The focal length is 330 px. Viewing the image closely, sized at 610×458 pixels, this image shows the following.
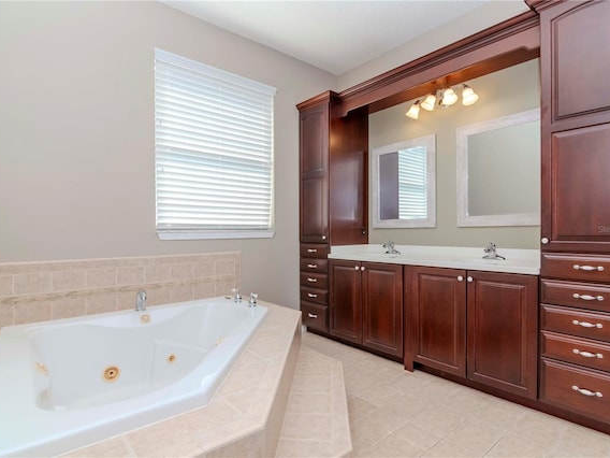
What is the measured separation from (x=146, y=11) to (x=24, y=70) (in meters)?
0.96

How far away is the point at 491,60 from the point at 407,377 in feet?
7.30

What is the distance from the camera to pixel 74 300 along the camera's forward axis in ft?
6.81

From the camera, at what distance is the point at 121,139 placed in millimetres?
2271

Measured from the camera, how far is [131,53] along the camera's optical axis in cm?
231

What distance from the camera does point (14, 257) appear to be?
74.5 inches

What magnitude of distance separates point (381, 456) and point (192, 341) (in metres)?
1.33

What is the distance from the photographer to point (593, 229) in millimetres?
1705

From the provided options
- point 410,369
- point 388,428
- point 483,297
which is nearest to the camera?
point 388,428

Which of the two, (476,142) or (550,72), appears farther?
(476,142)

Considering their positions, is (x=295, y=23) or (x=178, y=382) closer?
(x=178, y=382)

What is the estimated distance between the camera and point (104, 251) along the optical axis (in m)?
2.21

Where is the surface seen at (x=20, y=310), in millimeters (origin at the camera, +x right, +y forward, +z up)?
(-1706, 1899, -487)

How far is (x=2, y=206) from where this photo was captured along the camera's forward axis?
1846 millimetres

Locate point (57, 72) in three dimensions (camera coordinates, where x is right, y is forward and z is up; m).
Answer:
(-1.57, 2.01, 0.99)

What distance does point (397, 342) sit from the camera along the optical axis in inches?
98.7

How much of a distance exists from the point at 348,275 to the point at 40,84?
101 inches

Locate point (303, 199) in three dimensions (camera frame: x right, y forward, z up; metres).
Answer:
(-0.02, 3.36, 0.30)

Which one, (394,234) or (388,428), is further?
(394,234)

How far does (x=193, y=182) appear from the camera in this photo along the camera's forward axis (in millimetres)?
2639

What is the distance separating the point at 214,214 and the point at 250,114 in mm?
1003

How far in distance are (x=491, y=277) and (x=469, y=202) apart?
88 cm

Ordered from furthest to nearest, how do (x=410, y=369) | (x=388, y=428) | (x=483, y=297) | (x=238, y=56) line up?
(x=238, y=56) → (x=410, y=369) → (x=483, y=297) → (x=388, y=428)
